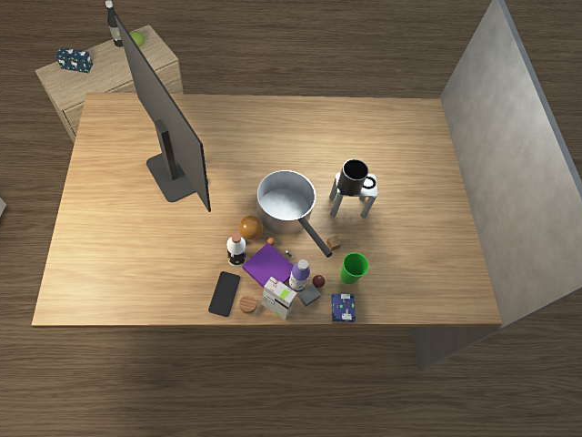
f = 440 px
So how far is the block at pixel column 309, row 295 from the box at pixel column 278, row 298? Round it. Write numbers in words.
seventeen centimetres

So how far is the spot at pixel column 465, row 191 from the spot at pixel column 249, row 302? Round it. Write numbers in words.
ninety-three centimetres

So how far is the monitor at pixel column 167, row 131 from the phone at pixel column 224, row 294? Round it. Write numbers in words.
fifty-six centimetres

So how far is the spot at pixel column 249, row 220 from the spot at pixel column 507, row 101? Round it. Write numbers in words.
ninety-two centimetres

So how far is the spot at pixel column 263, row 338 from the spot at pixel column 333, row 334? Round it. Write numbers in words.
thirty-five centimetres

Estimate the distance between the camera and the box at pixel column 278, row 298. Round it. Write numbers in words.
one hundred thirty centimetres

What's the depth to the spot at pixel column 263, row 338? Round it. Write numbers in words.
two hundred eighteen centimetres

depth from camera for the phone at pixel column 224, row 294
Round it. Write numbers in words.
one hundred forty-three centimetres

